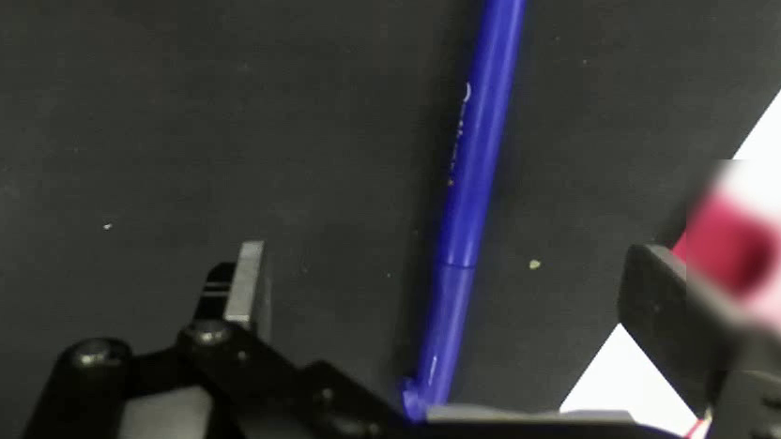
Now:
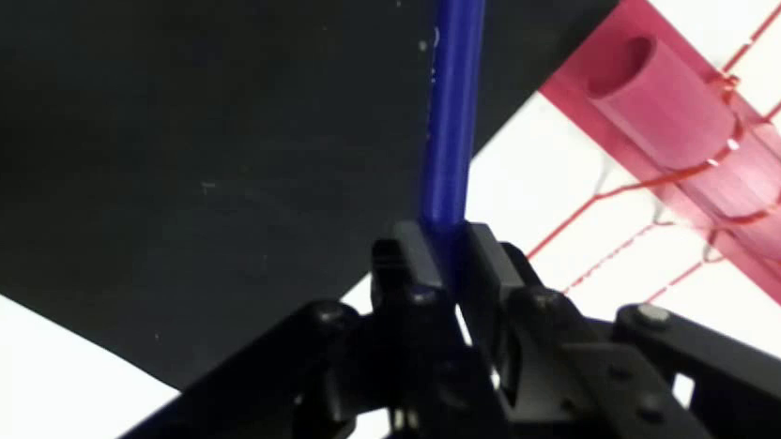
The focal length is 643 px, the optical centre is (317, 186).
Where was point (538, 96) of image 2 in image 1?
hidden
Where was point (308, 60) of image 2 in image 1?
[374, 311]
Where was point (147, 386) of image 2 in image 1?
out of view
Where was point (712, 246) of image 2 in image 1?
out of view
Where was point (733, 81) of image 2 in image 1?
out of view
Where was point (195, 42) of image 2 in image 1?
hidden
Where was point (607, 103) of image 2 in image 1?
hidden
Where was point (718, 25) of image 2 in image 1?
out of view
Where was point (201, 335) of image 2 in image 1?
out of view
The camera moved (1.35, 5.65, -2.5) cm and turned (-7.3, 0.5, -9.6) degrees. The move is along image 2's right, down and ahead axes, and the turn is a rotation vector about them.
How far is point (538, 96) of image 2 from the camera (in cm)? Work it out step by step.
Same point in image 1: hidden, so can't triangulate
Depth by eye ≈ 22.5 cm
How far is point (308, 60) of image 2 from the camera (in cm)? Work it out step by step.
Same point in image 1: (374, 311)
Lens distortion: small
With the camera's turn undone = (374, 311) rotated by (7.3, -0.5, 9.6) degrees = (353, 235)
Parallax in y = 235 - 60 = 175 px
Pixels from centre = 235 - 186 = 49 px
Depth = (focal length × move down - pixels from centre × move ahead) / parallax = (643 × 5.65 - 49 × (-2.5)) / 175 = (3632.95 - (-122.5)) / 175 = 3755.45 / 175 = 21.5 cm
